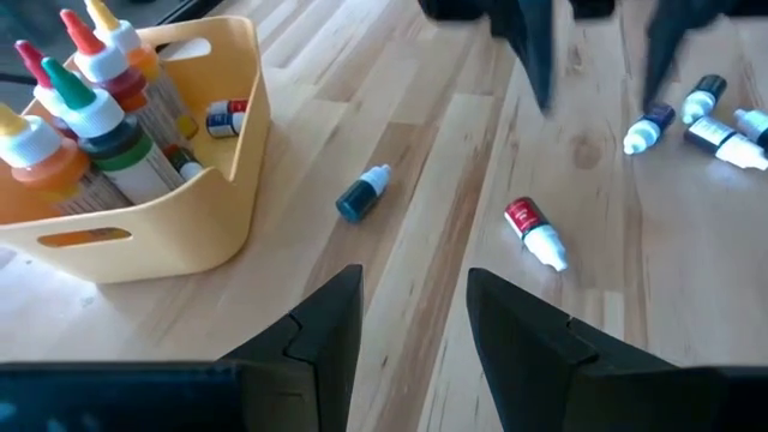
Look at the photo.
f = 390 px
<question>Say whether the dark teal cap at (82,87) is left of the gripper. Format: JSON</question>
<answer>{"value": true}</answer>
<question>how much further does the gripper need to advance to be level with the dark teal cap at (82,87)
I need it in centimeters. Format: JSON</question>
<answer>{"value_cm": 12.4}</answer>
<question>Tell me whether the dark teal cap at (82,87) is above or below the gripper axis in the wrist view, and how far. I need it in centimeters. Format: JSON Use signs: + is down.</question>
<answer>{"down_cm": -5.2}</answer>
